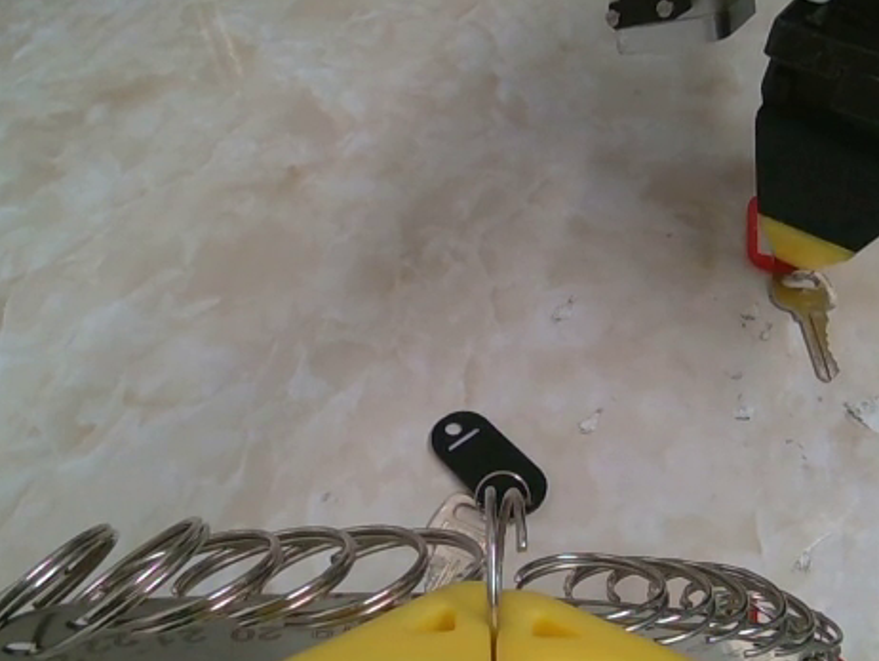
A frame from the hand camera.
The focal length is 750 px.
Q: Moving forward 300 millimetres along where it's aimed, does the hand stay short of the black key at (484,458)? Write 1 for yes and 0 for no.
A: 0
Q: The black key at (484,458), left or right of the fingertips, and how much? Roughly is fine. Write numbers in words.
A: Left: four millimetres
